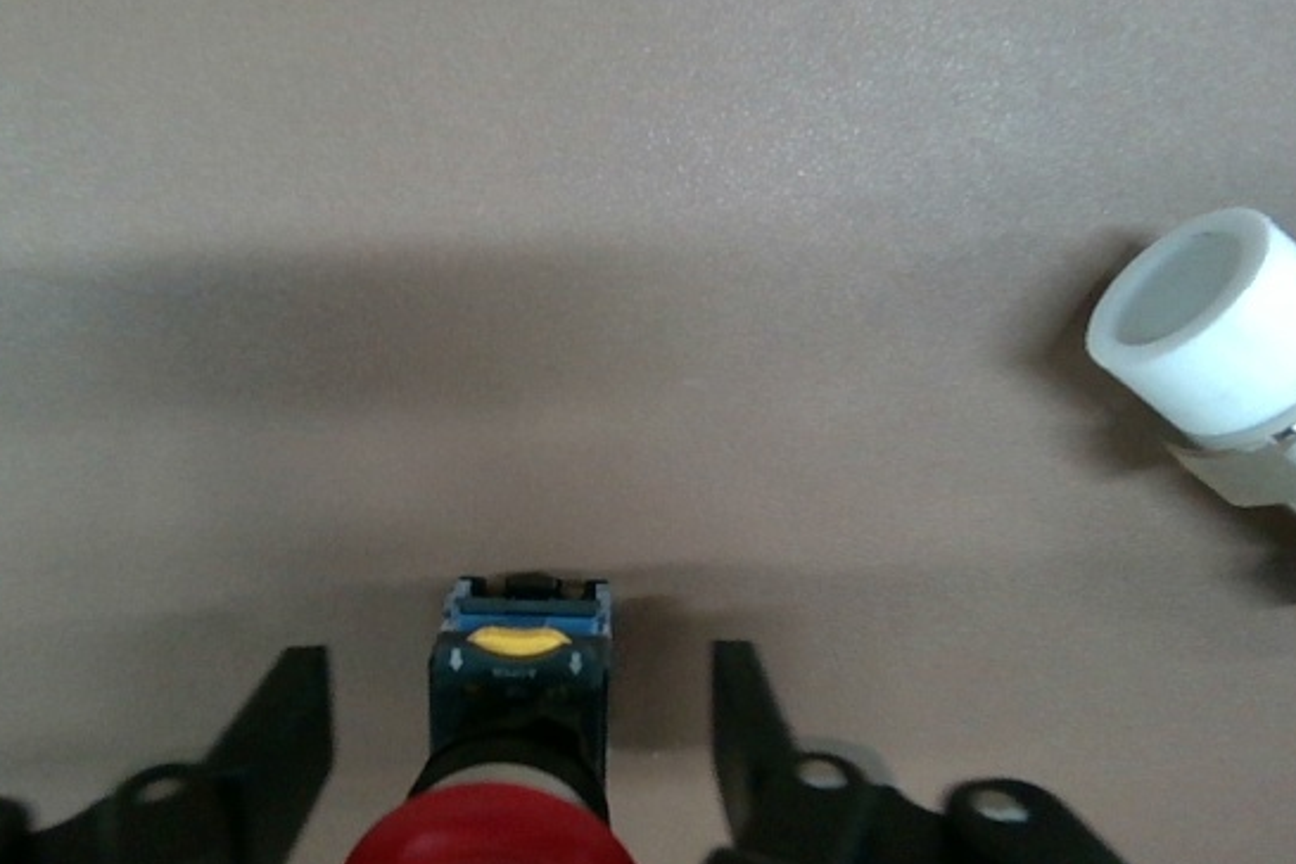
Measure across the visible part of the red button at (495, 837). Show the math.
Real size ≈ 2.9 cm
Edge pixels: (364, 837), (615, 837)
Size in pixels = 615 − 364 = 251 px
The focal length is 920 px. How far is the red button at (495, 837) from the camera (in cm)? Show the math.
Distance from the camera = focal length × real size ÷ size in pixels = 920 × 2.9 ÷ 251 = 10.6 cm
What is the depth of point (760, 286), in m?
0.17
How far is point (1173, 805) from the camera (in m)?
0.19
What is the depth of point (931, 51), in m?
0.17
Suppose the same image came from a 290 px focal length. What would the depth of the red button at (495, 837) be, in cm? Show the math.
Distance from the camera = focal length × real size ÷ size in pixels = 290 × 2.9 ÷ 251 = 3.4 cm
